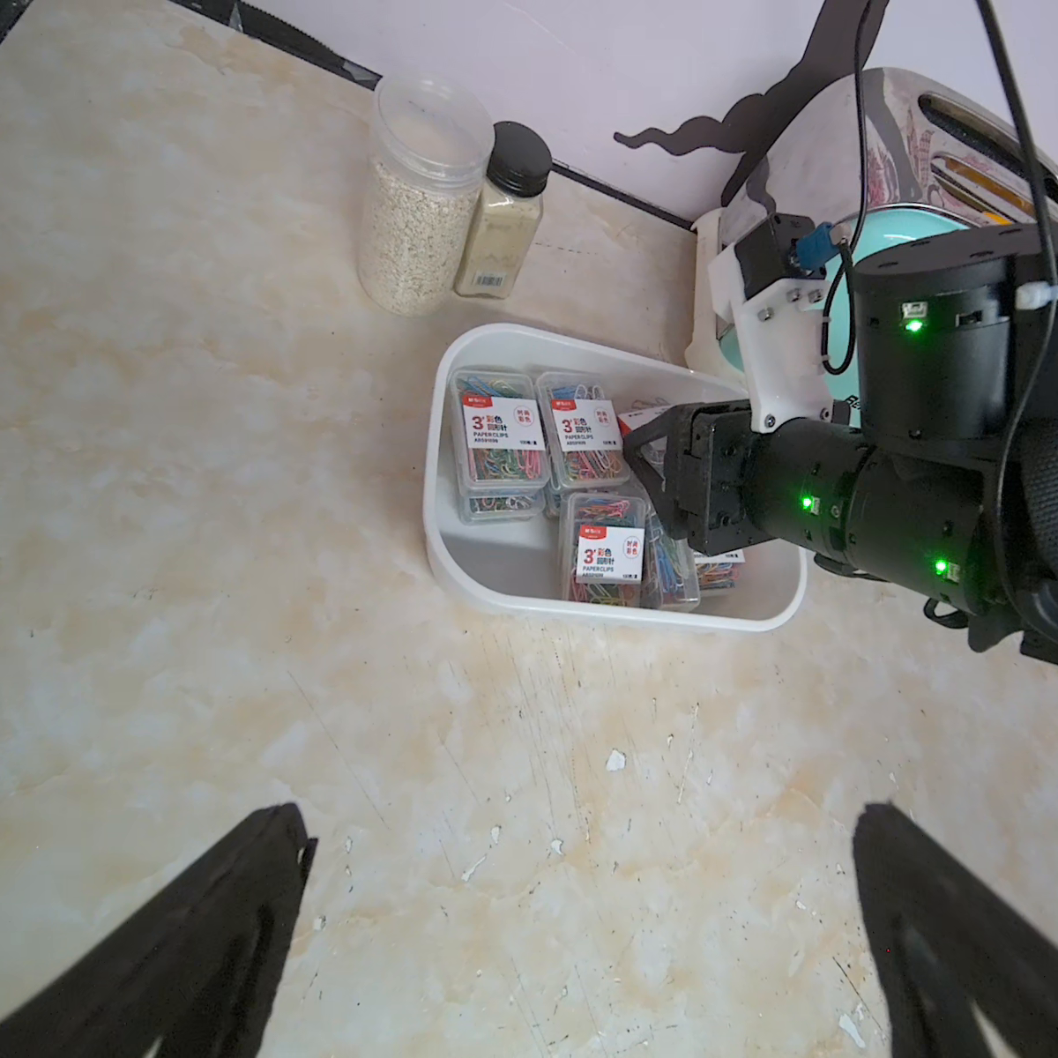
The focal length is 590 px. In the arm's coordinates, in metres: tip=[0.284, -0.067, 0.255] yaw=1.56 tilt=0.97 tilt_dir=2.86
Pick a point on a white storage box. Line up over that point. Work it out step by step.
White storage box: pixel (521, 602)
Where the gripper would land: (392, 822)
Error right in the image ≈ 0.043 m
Error up in the image ≈ 0.093 m
Image right, in the arm's axes = (cos(yaw), sin(yaw)) = (cos(1.56), sin(1.56)) = (0.011, 1.000)
Image up, in the arm's axes = (-sin(yaw), cos(yaw)) = (-1.000, 0.011)
Move = error right × image right + error up × image up = 0.043 × (0.011, 1.000) + 0.093 × (-1.000, 0.011) = (-0.093, 0.044) m
Target = tip + move = (0.284, -0.067) + (-0.093, 0.044) = (0.191, -0.023) m
Length of the move = √((-0.093)² + 0.044²) = 0.103 m
Lined up before moving (within 0.02 m)? 0.103 ≥ 0.02, so no
